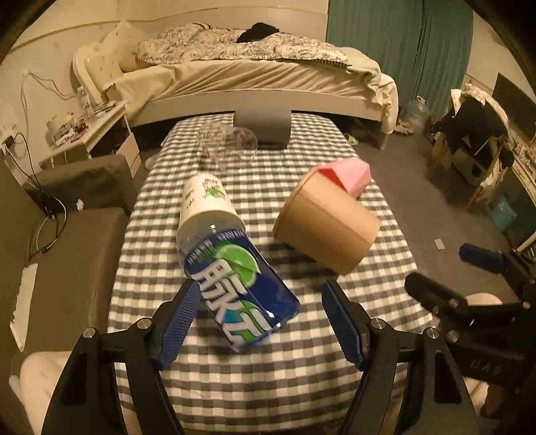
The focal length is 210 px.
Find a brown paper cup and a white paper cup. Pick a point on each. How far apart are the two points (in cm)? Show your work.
Brown paper cup: pixel (321, 221), depth ≈ 17.6 cm
White paper cup: pixel (207, 210), depth ≈ 17.9 cm
Offset in the image plane ≈ 10.1 cm
Depth offset = 17.9 - 17.6 = 0.3 cm
Distance = √(offset in the image plane² + depth offset²) = √(10.1² + 0.3²) = 10.1 cm
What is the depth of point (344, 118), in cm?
148.0
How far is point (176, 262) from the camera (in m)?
0.22
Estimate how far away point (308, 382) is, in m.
0.15
